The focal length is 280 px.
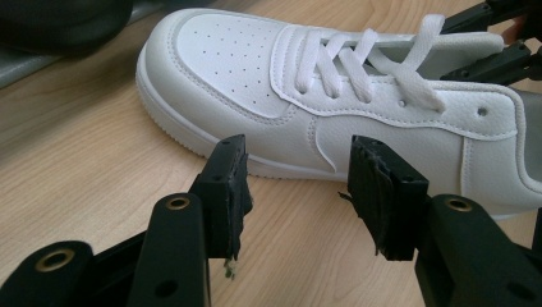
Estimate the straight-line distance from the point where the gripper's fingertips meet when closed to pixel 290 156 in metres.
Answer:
0.049

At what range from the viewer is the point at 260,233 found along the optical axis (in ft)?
0.573

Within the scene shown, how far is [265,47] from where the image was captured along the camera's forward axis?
0.152 m

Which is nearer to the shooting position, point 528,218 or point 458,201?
point 458,201

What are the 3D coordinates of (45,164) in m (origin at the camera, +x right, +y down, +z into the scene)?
(-0.127, 0.006, 0.155)

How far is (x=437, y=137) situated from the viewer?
0.450 feet

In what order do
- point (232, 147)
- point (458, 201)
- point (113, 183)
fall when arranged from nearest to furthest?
point (458, 201) < point (232, 147) < point (113, 183)

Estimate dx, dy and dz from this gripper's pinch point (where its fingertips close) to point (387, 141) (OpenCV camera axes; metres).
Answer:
(0.047, -0.008, 0.023)

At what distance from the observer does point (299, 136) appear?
0.491 ft

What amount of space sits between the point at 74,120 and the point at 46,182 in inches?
1.57

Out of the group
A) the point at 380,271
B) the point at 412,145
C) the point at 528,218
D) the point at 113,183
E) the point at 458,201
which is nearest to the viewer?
the point at 458,201

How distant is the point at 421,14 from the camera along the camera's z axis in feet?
1.093

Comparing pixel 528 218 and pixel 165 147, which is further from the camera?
pixel 528 218

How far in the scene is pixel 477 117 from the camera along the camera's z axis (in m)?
0.131

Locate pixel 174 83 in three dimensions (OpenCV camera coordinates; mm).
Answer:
(-52, -38, 150)

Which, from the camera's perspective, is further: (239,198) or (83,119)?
(83,119)

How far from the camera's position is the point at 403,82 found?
13.5 cm

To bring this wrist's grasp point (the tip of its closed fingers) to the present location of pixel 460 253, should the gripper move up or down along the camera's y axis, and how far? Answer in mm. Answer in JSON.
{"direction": "down", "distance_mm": 18}

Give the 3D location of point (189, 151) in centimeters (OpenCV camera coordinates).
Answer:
(-5.3, -0.1, 18.2)

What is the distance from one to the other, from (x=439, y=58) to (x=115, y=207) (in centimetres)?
19.7

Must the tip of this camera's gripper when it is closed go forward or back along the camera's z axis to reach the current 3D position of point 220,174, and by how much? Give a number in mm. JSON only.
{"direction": "back", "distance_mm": 33}

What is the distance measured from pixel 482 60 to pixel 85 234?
0.234 meters

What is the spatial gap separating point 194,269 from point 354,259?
16.0 centimetres

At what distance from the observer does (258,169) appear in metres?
0.177

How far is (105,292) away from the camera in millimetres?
61

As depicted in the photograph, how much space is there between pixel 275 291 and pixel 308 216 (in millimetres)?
51

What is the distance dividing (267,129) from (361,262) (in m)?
0.113
